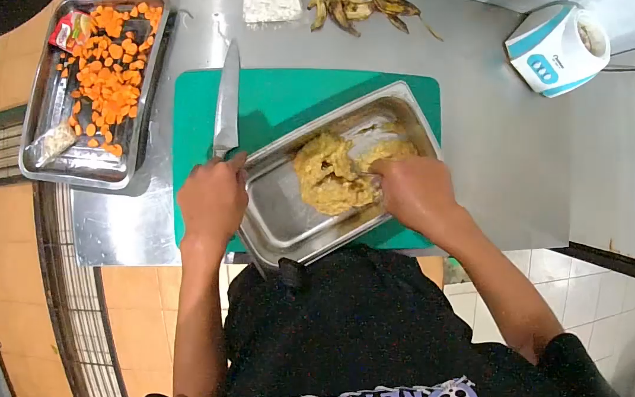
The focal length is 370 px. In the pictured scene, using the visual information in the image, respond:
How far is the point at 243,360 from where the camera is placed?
37.9cm

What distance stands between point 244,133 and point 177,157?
115 millimetres

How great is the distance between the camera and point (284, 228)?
0.58 metres

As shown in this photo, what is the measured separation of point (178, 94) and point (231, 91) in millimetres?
88

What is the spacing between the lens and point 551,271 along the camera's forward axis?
4.806 ft

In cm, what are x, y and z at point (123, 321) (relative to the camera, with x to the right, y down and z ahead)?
(-81.0, 49.1, 128.9)

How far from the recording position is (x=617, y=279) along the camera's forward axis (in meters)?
1.47

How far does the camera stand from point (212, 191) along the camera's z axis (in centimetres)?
42.7

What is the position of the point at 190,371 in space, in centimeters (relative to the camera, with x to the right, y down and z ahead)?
(-15.2, 20.0, 37.5)

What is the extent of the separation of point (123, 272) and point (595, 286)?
7.347 ft

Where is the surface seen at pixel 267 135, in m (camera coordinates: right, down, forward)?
(-0.079, -0.101, 0.568)

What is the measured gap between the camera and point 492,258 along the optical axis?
37.7 cm

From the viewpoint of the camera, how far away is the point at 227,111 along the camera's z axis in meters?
0.56

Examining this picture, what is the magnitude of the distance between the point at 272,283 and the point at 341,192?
0.605 ft

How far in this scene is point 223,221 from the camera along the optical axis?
1.367ft

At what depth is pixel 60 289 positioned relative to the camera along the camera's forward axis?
1281 millimetres

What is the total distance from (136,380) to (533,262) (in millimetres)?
1862
